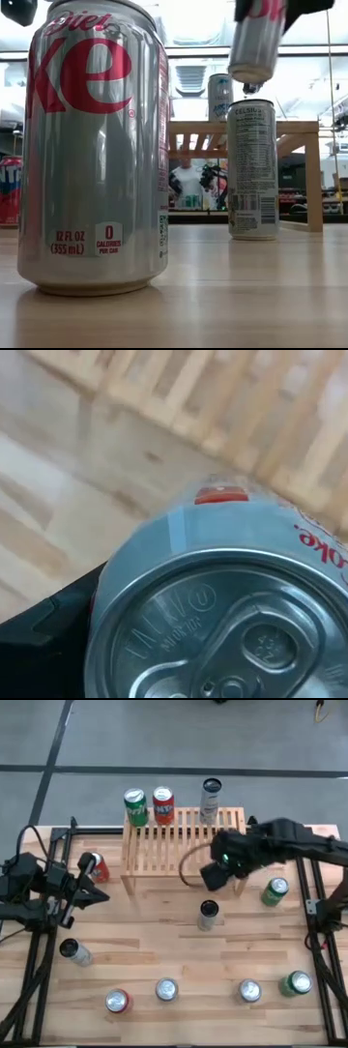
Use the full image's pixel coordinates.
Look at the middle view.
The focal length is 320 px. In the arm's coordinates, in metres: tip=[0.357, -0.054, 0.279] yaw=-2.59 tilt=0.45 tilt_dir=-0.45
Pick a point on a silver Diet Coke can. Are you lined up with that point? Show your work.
Silver Diet Coke can: at (230, 602)
Going straight down, the gripper lands at: (230, 574)
Gap right in the picture ~ 0.008 m
Gap up in the picture ~ 0.001 m
Picture right, in the arm's axes = (cos(yaw), sin(yaw)) = (cos(-2.59), sin(-2.59)) = (-0.852, -0.524)
Picture up, in the arm's axes = (-sin(yaw), cos(yaw)) = (0.524, -0.852)
Move = gap right * picture right + gap up * picture up = 0.008 * (-0.852, -0.524) + 0.001 * (0.524, -0.852) = (-0.006, -0.005) m
Goal = tip + move = (0.357, -0.054) + (-0.006, -0.005) = (0.351, -0.059) m
Length of the move = sqrt((-0.006)**2 + (-0.005)**2) = 0.008 m
Lined up (within 0.02 m)? 0.008 < 0.02, so yes
